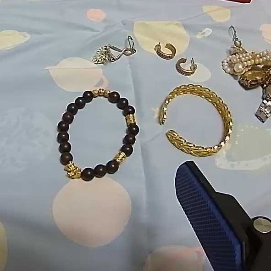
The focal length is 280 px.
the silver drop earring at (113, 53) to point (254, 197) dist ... 16.3 centimeters
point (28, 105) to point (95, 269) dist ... 12.4 centimeters
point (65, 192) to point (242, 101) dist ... 15.9 centimeters
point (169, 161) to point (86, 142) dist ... 5.8 centimeters
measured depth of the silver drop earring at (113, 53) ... 23.7 centimeters
